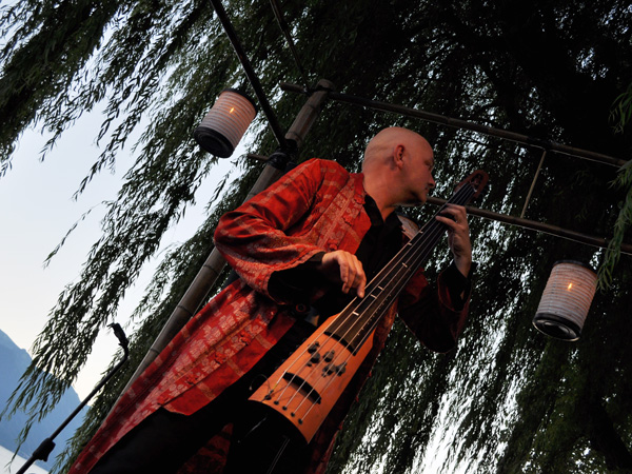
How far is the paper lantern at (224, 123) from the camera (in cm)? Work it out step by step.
Endpoints: (243, 93), (206, 152)
True span ≈ 29.4 cm
Span in the image = √((243 - 206)² + (152 - 93)²) = 70 px
Focal length ≈ 620 px
Distance = focal length × true span / span in the image = 620 × 29.4 / 70 = 260.4 cm
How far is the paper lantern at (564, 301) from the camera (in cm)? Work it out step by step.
Endpoints: (578, 263), (553, 338)
True span ≈ 35.2 cm
Span in the image = √((578 - 553)² + (338 - 263)²) = 79 px
Distance = focal length × true span / span in the image = 620 × 35.2 / 79 = 276.3 cm
